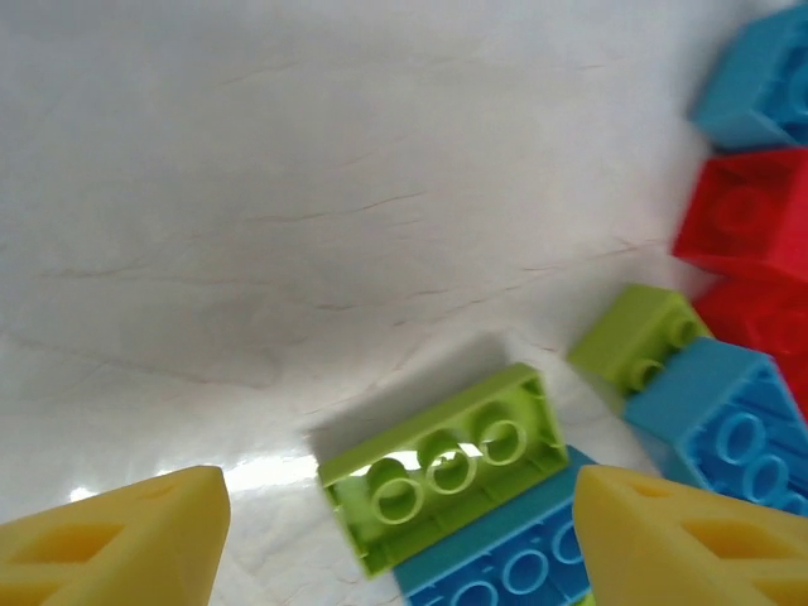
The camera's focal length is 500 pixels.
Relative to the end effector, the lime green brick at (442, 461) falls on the right.
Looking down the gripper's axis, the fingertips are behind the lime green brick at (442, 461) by three centimetres.
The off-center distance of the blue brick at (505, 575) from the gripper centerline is three centimetres to the right.
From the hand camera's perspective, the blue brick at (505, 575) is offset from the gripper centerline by five centimetres down.
